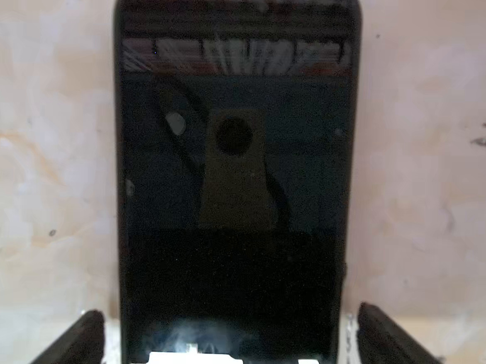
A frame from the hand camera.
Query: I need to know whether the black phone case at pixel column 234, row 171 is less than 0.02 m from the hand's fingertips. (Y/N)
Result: N
